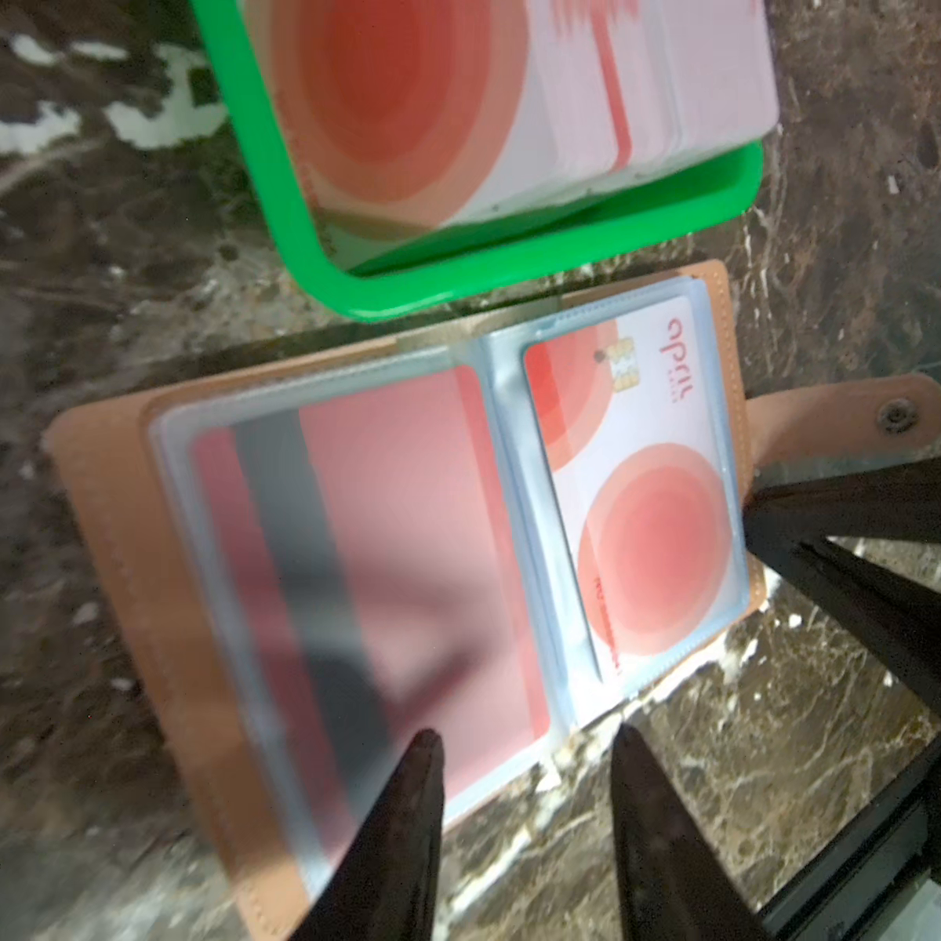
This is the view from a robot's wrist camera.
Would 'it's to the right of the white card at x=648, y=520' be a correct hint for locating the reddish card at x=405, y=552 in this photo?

No.

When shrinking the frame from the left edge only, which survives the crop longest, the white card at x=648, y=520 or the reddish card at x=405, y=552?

The white card.

